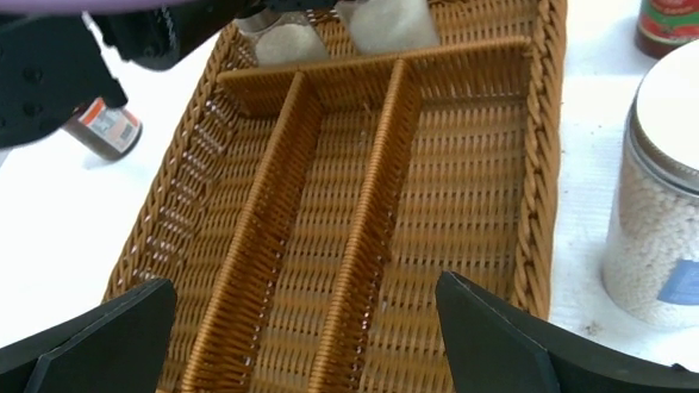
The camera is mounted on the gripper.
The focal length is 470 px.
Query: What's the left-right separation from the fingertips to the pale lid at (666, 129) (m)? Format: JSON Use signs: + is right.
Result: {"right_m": 0.113}
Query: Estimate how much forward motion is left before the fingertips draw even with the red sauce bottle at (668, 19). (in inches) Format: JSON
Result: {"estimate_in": 7.8}
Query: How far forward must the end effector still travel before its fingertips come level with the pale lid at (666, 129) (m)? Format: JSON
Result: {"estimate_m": 0.033}
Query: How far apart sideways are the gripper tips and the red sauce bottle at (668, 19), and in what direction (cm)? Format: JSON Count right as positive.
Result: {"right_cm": 22.1}
